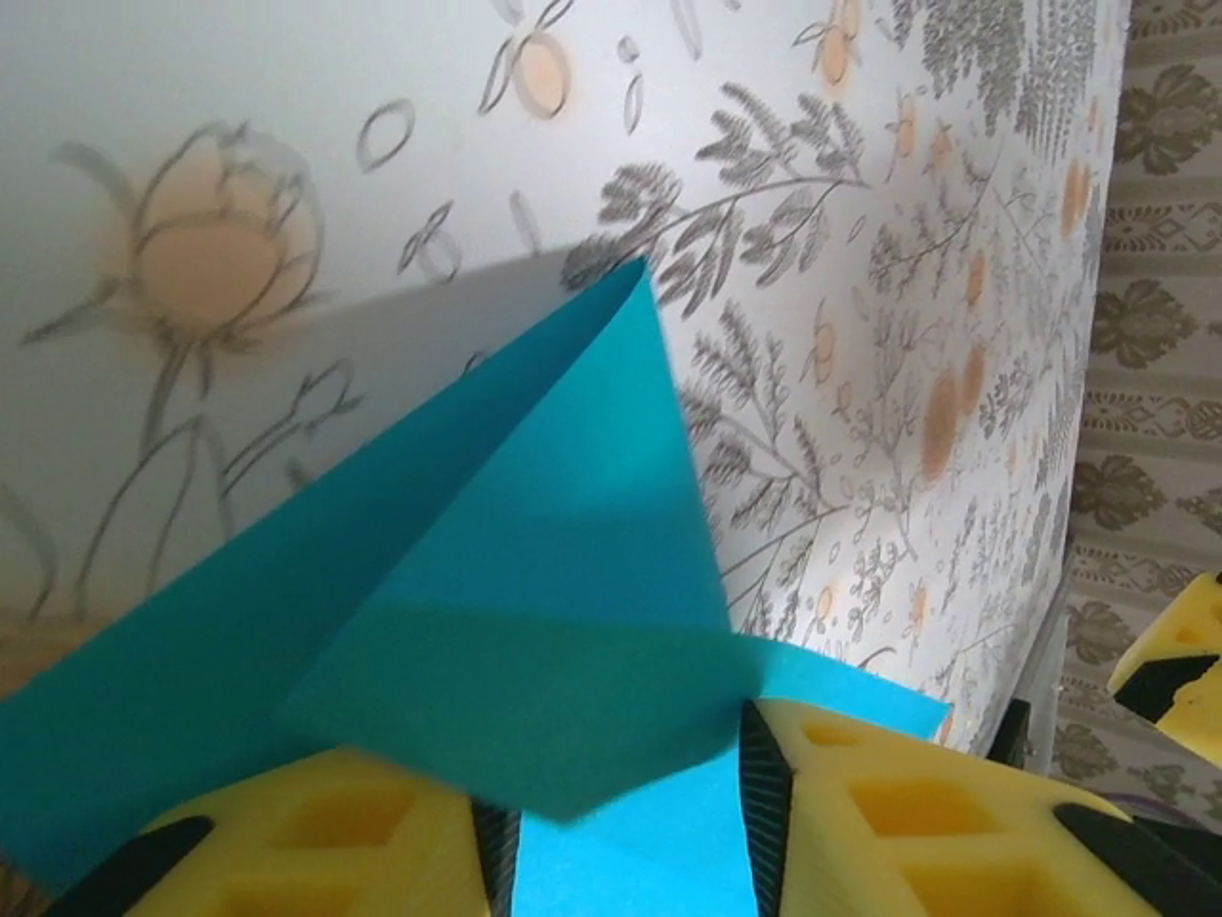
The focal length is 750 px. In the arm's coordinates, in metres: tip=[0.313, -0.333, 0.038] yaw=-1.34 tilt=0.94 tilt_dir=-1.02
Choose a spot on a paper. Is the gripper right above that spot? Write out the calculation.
Paper: pixel (308, 612)
Where the gripper would land: (631, 732)
Offset right in the image ≈ -0.032 m
Offset up in the image ≈ 0.023 m
Image right, in the arm's axes = (cos(yaw), sin(yaw)) = (cos(-1.34), sin(-1.34)) = (0.229, -0.973)
Image up, in the arm's axes = (-sin(yaw), cos(yaw)) = (0.973, 0.229)
Move = offset right × image right + offset up × image up = -0.032 × (0.229, -0.973) + 0.023 × (0.973, 0.229) = (0.015, 0.036) m
New position = tip + move = (0.313, -0.333) + (0.015, 0.036) = (0.328, -0.297) m
Distance to move = √(0.015² + 0.036²) = 0.039 m
Lined up (within 0.02 m)? 0.039 ≥ 0.02, so no
